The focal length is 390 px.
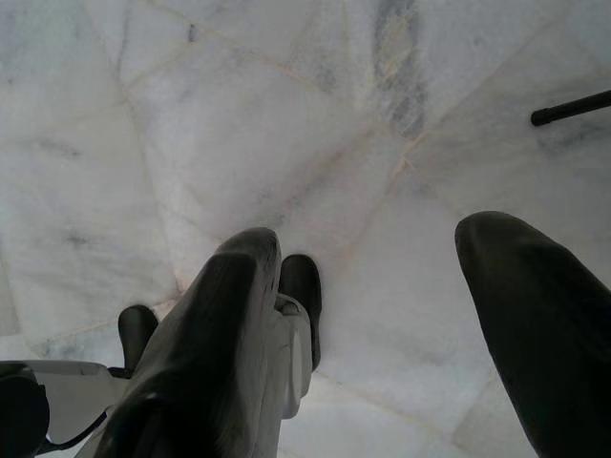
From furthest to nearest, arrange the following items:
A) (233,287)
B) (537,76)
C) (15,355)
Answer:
1. (15,355)
2. (537,76)
3. (233,287)

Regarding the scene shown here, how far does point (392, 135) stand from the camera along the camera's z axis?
613 mm

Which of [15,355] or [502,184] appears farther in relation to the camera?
[15,355]

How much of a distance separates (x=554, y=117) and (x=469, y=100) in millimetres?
127

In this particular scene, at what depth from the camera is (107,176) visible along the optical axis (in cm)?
66.5

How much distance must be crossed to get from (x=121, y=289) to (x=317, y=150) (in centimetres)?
41.2

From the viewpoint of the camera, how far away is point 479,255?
8.7 centimetres

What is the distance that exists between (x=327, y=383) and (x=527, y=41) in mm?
626

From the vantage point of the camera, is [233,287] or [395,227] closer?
[233,287]

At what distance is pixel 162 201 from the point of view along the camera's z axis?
65.6 cm

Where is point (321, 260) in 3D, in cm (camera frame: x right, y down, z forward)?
(2.7, 6.0, 62.8)

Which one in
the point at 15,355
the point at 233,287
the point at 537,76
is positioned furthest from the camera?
the point at 15,355

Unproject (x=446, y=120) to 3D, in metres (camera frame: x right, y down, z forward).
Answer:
(0.224, -0.163, 0.604)

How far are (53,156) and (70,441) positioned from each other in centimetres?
48.5

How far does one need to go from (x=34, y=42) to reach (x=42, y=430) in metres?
0.643

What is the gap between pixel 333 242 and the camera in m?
0.625

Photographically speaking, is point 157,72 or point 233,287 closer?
point 233,287

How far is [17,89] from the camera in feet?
2.224

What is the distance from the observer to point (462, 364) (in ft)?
1.989

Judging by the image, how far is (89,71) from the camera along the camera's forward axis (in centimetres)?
66.3

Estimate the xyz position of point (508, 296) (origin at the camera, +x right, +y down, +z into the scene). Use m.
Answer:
(0.039, 0.014, 0.074)

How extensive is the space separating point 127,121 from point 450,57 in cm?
54.3

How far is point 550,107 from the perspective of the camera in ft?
1.932
